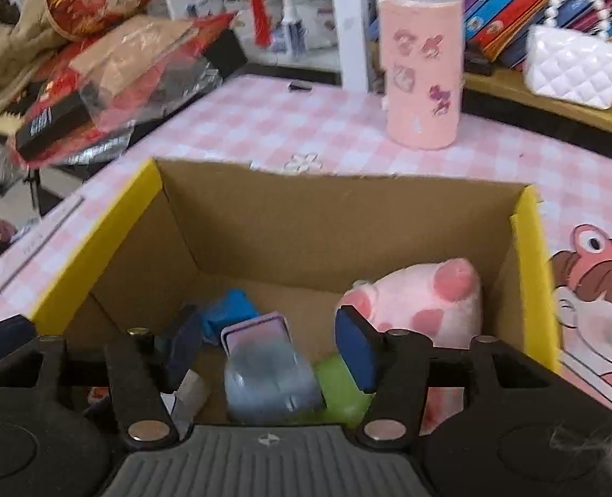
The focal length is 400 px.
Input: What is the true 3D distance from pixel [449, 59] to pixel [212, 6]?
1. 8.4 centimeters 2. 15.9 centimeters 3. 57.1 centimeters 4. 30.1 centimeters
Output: 3
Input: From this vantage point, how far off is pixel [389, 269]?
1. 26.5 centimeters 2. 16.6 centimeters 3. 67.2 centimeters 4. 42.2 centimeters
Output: 1
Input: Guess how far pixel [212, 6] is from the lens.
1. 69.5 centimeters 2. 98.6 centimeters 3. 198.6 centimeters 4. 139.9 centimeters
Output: 1
